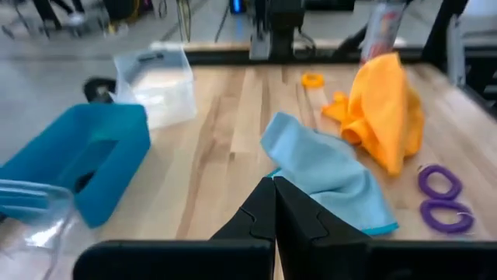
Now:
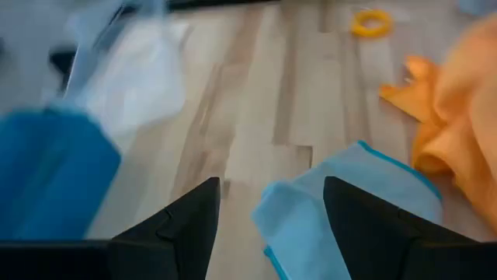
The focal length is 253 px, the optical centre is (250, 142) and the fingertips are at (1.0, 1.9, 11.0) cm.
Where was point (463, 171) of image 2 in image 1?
[365, 136]
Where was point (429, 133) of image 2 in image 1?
[347, 123]
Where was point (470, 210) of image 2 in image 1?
[372, 159]
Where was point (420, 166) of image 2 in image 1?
[345, 137]
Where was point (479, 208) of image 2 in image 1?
[374, 155]
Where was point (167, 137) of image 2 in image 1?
[185, 132]
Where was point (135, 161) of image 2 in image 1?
[160, 146]
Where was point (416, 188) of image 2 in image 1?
[344, 146]
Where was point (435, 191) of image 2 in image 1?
[353, 149]
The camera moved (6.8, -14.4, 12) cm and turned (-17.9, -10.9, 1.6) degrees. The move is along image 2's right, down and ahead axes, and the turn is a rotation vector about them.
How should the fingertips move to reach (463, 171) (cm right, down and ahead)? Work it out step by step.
Match in image 1: (365, 136)
Lens distortion: small
Corrected for the turn = (365, 136) rotated by (17.9, 10.9, -1.6) degrees = (439, 43)
Parallax in y = 43 - 171 = -128 px
Pixels from centre = 43 - 142 = -99 px
Depth = (focal length * move down - pixels from centre * move ahead) / parallax = (253 * (-14.4) - (-99) * 12) / (-128) = (-3643.2 - (-1188)) / (-128) = -2455.2 / (-128) = 19.2 cm
Right of the camera ≈ 16.5 cm
Down from the camera ≈ 2.2 cm
From the fingertips = (right, down, depth) - fingertips = (16.5, 2.2, 19.2) - (1.0, 1.9, 11.0) = (15.5, 0.3, 8.2) cm
Would closing now pinch that exact spot? no
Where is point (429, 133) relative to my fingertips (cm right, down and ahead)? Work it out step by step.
Match in image 1: (347, 123)
Lens distortion: small
Corrected for the turn = (347, 123) rotated by (17.9, 10.9, -1.6) degrees = (417, 28)
Parallax in y = 28 - 133 = -105 px
Pixels from centre = 28 - 142 = -114 px
Depth = (focal length * move down - pixels from centre * move ahead) / parallax = (253 * (-14.4) - (-114) * 12) / (-105) = (-3643.2 - (-1368)) / (-105) = -2275.2 / (-105) = 21.7 cm
Right of the camera ≈ 15.6 cm
Down from the camera ≈ -0.8 cm
From the fingertips = (right, down, depth) - fingertips = (15.6, -0.8, 21.7) - (1.0, 1.9, 11.0) = (14.6, -2.7, 10.7) cm
Would closing now pinch that exact spot? no
